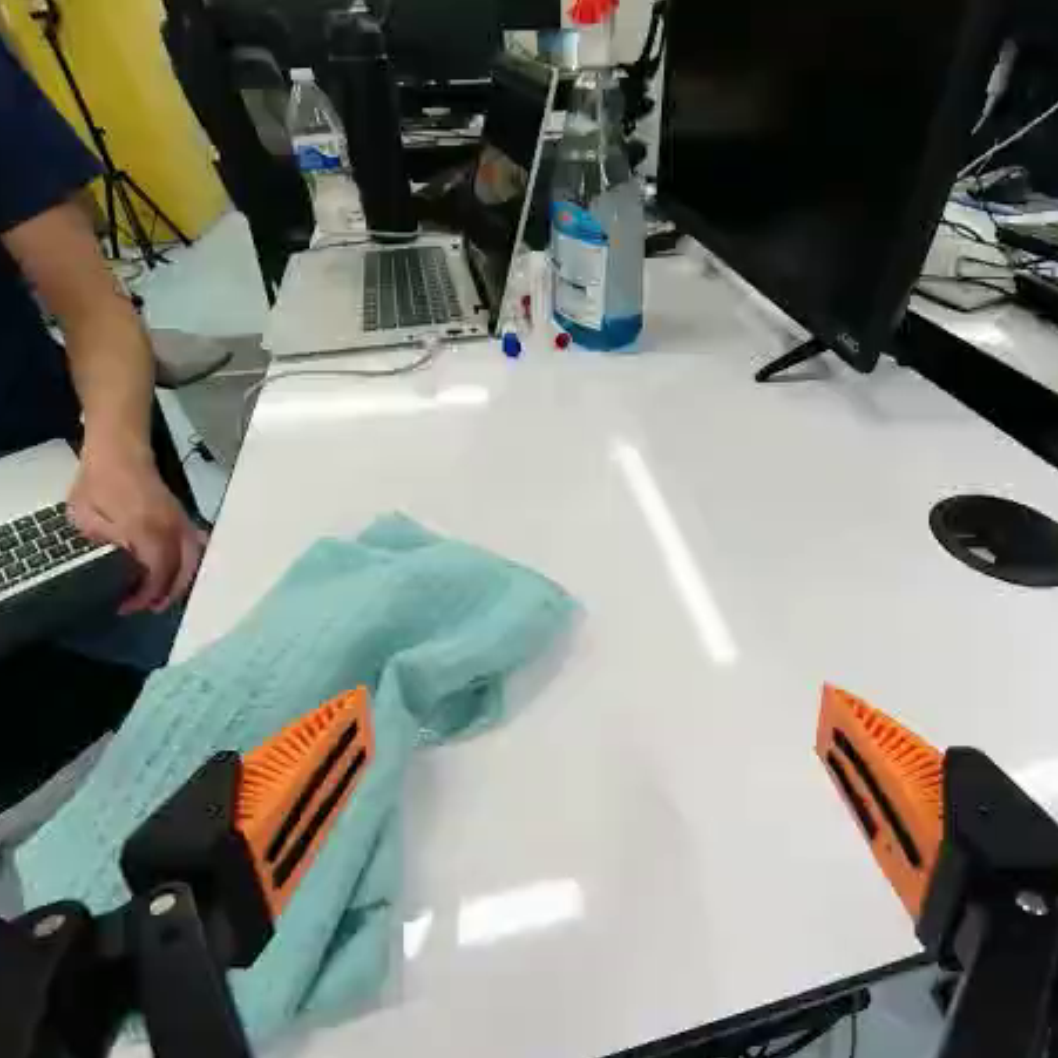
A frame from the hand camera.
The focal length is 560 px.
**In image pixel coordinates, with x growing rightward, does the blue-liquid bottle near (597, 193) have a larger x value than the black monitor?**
no

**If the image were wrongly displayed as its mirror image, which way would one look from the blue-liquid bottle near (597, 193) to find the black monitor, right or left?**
left

